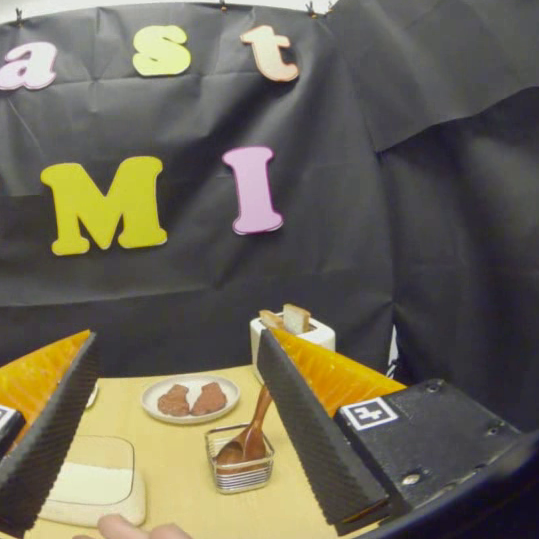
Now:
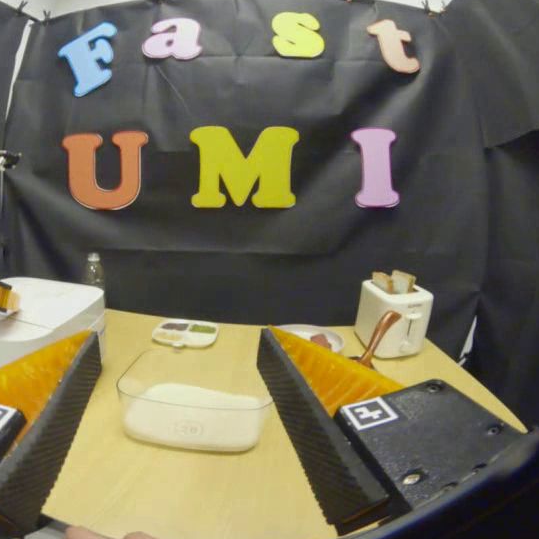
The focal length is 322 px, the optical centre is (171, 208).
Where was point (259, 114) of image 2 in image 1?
[116, 144]
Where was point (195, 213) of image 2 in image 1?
[58, 261]
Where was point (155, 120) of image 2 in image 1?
[5, 161]
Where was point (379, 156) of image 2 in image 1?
[255, 177]
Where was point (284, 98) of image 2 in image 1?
[144, 123]
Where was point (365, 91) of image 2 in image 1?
[236, 106]
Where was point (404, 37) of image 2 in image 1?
[282, 43]
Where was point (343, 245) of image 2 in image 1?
[228, 276]
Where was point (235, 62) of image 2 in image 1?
[90, 88]
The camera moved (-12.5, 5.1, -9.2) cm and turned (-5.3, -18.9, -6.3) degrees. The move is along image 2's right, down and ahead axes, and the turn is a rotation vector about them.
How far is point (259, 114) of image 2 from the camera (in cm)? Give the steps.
Same point in image 1: (116, 144)
Lens distortion: too large to triangulate
Depth ~ 100.6 cm
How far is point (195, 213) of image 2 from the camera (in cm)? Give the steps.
Same point in image 1: (58, 261)
Lens distortion: too large to triangulate
Depth ~ 107.3 cm
